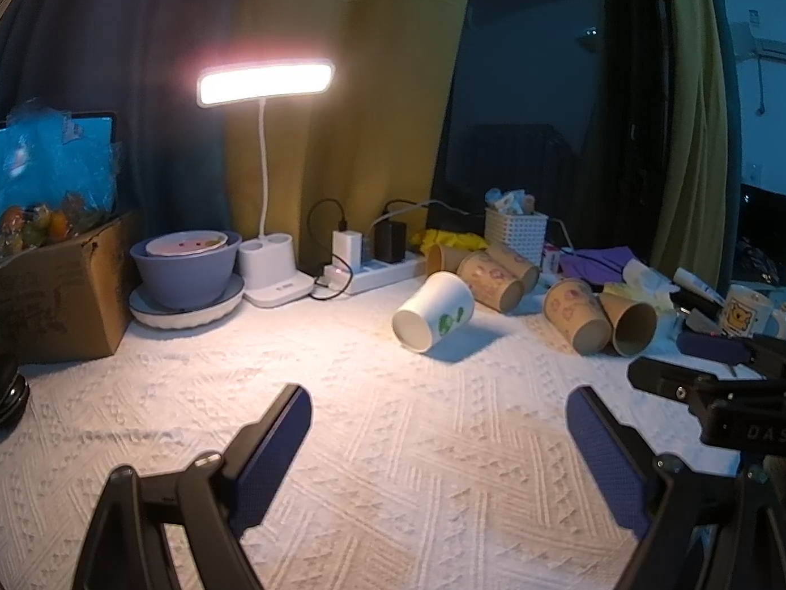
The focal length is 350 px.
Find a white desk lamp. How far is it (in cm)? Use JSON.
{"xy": [273, 279], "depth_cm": 47.8}
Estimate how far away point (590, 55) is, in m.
0.983
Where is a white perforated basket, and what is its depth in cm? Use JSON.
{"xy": [521, 233], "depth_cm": 64.5}
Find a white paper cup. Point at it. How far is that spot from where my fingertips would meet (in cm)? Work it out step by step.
Where the fingertips would meet: pixel (435, 388), depth: about 13.1 cm
White paper cup: pixel (443, 305), depth: about 38.1 cm
Ahead = object depth - fingertip depth = 38.1 - 13.1 = 25.0 cm
Right of the fingertips: about 0.8 cm
Down from the fingertips: about -2.7 cm
Total distance = sqrt(ahead^2 + right^2 + down^2) = sqrt(25.0^2 + 0.8^2 + (-2.7)^2) = 25.2 cm
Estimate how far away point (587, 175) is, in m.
1.178
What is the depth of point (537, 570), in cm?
15.2
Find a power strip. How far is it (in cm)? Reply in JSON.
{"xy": [376, 274], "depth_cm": 54.7}
